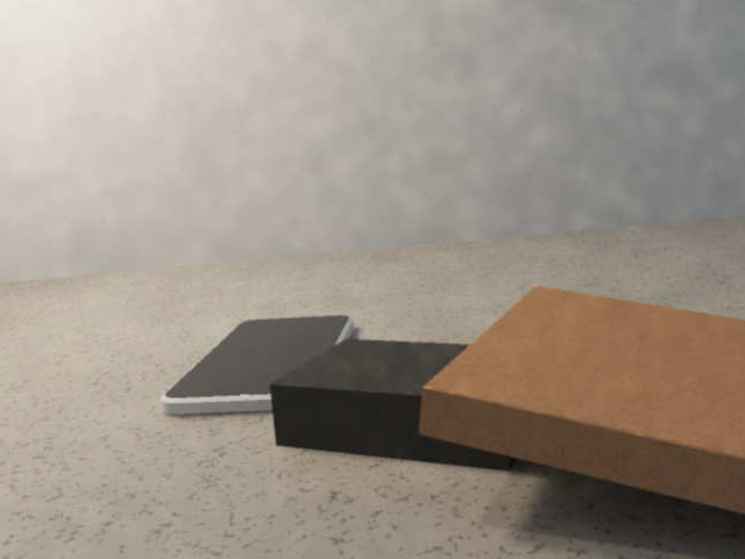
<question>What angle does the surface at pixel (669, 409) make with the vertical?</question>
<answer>About 81°.</answer>
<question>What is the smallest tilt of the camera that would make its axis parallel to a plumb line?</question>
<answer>About 79°.</answer>
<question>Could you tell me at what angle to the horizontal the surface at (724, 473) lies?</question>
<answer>About 90°.</answer>
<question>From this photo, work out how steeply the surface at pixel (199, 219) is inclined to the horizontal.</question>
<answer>About 90°.</answer>
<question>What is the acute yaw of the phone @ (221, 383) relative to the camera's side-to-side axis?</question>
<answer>About 84°.</answer>
